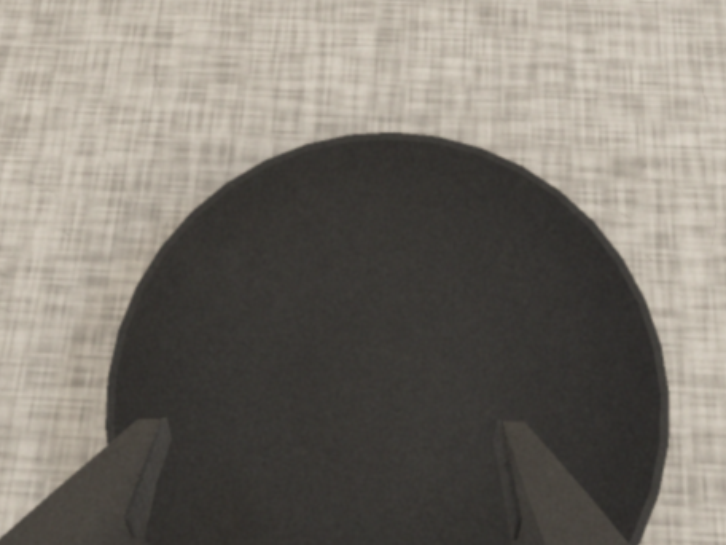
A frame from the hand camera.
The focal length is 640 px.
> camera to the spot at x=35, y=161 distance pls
I'd estimate 30.0 cm.
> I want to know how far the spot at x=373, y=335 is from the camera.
I'd estimate 26.4 cm.
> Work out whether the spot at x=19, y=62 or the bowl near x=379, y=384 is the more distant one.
It would be the spot at x=19, y=62.
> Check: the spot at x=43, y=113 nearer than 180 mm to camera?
No.
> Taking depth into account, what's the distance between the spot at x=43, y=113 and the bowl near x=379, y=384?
Approximately 20.1 cm.
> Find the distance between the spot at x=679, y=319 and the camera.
26.3 cm, roughly.
